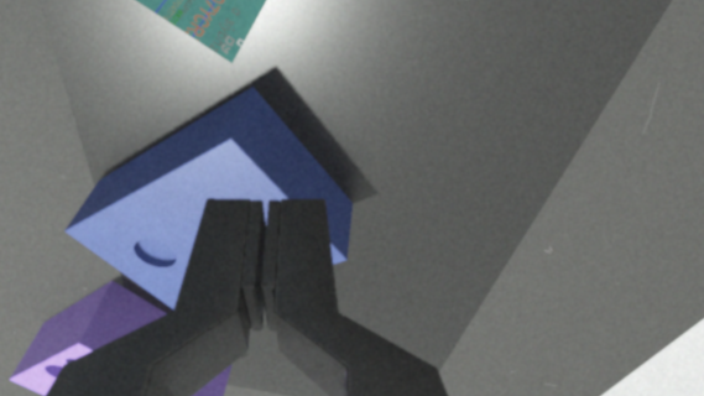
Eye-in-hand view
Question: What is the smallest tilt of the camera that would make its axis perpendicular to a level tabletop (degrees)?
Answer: 44 deg

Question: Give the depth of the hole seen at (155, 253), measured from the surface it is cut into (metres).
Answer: 0.006 meters

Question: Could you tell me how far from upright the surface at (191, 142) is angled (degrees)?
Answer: 0 deg

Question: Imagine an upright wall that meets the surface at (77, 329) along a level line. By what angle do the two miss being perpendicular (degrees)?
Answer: 90 deg

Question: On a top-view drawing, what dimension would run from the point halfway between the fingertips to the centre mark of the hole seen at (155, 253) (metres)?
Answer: 0.189 meters

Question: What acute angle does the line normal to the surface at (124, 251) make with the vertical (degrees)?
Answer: 0 deg

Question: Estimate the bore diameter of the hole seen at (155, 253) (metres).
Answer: 0.027 meters

